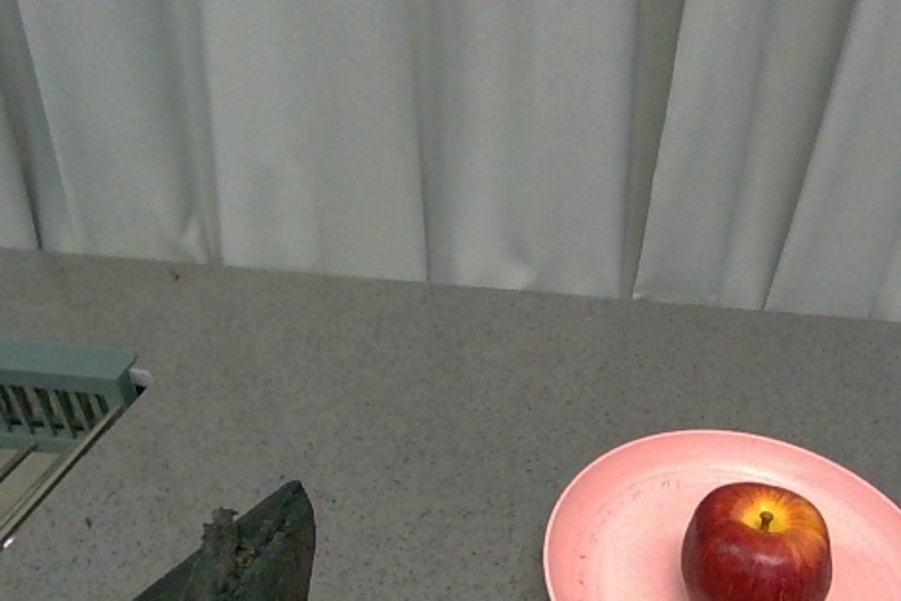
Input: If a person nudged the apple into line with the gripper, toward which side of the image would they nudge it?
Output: Left.
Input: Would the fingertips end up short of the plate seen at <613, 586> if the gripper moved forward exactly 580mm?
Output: No.
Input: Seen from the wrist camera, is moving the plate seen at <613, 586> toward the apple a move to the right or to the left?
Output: Right.
